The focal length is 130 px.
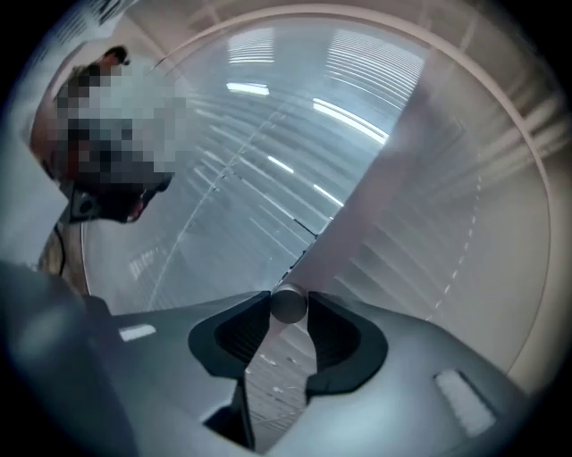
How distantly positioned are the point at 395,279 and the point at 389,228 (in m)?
0.05

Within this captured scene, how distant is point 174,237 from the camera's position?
0.17m

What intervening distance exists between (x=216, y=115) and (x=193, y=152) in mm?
81

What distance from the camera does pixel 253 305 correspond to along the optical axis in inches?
3.17

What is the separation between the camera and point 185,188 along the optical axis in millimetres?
177

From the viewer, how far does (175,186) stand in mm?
182

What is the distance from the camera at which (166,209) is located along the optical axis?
0.18m

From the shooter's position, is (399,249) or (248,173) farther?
(248,173)

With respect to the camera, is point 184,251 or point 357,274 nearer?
point 357,274

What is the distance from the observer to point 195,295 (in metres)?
0.15

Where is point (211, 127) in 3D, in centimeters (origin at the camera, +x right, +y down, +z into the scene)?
(-13.1, -17.1, 18.6)

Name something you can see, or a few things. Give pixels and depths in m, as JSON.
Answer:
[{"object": "wand", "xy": [289, 303], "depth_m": 0.103}]

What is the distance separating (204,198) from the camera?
16.9 cm

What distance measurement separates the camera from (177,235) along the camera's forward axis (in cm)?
17.0

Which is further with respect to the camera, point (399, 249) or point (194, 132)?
point (194, 132)

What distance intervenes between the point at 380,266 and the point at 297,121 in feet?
0.67

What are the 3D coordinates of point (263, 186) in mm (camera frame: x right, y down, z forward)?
(-28, -46, 154)

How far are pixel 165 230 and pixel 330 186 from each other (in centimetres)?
25.0
